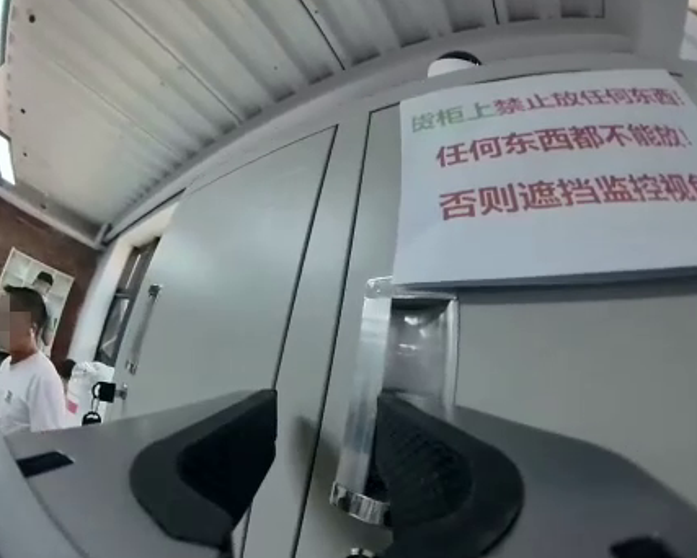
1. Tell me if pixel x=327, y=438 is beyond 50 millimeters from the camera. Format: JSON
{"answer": true}
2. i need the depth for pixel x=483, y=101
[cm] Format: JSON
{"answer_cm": 12.0}
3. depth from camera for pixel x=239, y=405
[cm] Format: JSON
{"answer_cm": 7.7}
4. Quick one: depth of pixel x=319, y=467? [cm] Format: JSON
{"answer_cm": 8.9}
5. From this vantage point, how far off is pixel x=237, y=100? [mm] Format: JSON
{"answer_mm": 1165}
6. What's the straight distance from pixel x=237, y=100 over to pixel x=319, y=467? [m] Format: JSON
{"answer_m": 1.682}
